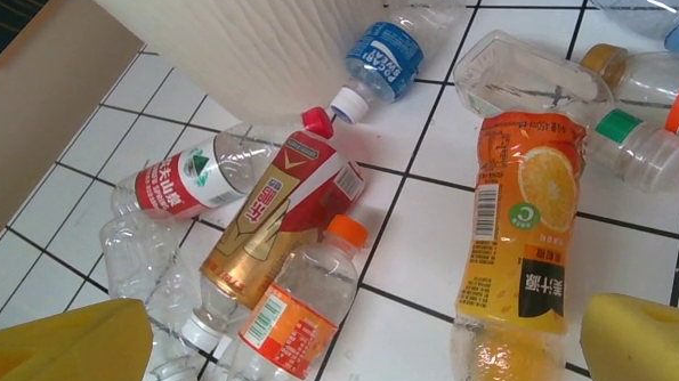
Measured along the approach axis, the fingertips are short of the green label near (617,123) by 20.0 cm.
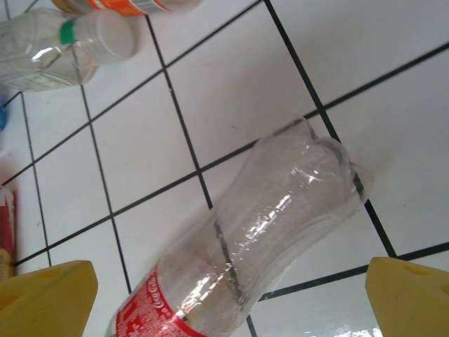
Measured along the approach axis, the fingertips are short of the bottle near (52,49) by 19.2 cm.
